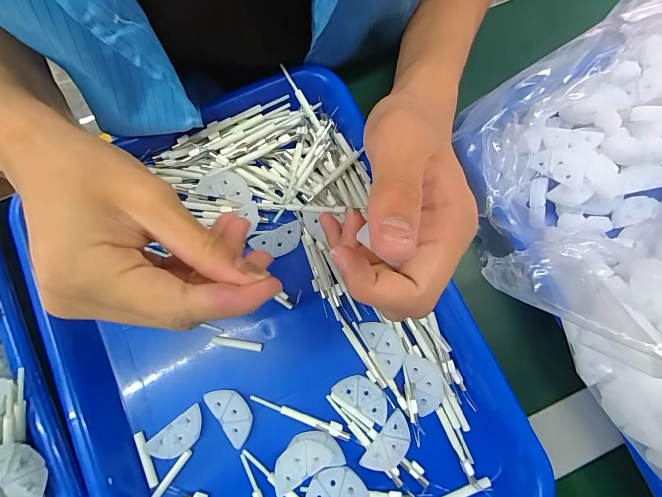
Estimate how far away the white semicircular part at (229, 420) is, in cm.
23.0
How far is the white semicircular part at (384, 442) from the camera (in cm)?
22.2
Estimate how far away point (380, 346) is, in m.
0.232
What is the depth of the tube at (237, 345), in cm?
24.0
